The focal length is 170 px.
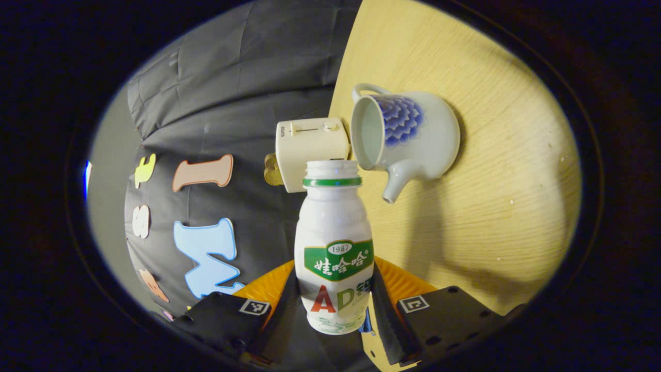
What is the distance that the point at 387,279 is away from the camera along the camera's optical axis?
0.09m

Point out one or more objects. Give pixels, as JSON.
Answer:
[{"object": "bench", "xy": [496, 206]}]

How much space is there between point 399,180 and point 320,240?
6.3cm

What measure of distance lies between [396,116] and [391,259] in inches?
8.04

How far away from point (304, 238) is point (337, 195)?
33 mm

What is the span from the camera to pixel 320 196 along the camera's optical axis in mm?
88

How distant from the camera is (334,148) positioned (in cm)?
28.1

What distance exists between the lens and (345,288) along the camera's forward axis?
0.267 ft

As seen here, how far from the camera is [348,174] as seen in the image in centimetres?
8.8

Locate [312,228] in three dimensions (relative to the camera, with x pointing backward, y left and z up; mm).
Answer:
(-85, 10, -25)

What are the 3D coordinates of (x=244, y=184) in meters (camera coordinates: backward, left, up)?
(-0.502, 0.289, 0.013)

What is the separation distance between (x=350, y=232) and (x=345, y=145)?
0.756 ft

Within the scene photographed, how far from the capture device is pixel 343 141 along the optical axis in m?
0.28

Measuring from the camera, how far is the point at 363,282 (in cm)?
8.8

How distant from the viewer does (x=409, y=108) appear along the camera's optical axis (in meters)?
0.08
